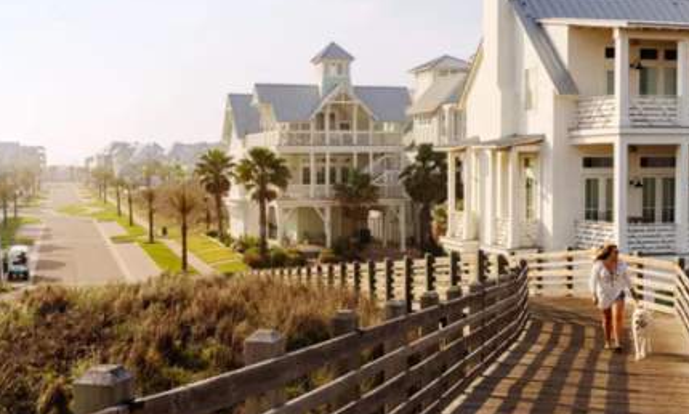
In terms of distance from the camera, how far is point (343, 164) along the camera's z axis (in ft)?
198

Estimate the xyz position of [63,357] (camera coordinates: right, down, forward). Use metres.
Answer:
(-4.02, 2.15, 13.27)

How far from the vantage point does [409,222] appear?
195ft

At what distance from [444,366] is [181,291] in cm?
1011

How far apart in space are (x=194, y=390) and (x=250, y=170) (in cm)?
4956

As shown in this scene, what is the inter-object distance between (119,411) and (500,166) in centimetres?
2999

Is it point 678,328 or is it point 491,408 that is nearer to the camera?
point 491,408

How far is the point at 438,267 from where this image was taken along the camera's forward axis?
81.5ft

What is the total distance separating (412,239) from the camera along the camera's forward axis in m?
57.6

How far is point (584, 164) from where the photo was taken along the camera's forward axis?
30.1 meters

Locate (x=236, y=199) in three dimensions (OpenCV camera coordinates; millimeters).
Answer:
(-7571, -501, 64779)

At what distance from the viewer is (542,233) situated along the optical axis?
30381 millimetres

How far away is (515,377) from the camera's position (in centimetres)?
1140

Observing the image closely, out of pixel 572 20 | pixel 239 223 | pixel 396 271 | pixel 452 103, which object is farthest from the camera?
pixel 239 223

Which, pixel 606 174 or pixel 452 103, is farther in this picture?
pixel 452 103

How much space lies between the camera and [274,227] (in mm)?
63286

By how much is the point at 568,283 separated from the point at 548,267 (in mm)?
1214

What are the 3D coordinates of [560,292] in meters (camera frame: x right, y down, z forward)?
(6.34, 2.52, 26.86)

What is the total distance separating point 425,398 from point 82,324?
8.22 m

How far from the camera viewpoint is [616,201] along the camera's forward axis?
27.0m

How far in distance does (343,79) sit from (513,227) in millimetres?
35525

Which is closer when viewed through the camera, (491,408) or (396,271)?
(491,408)

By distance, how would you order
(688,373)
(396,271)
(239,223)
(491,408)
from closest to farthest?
(491,408)
(688,373)
(396,271)
(239,223)
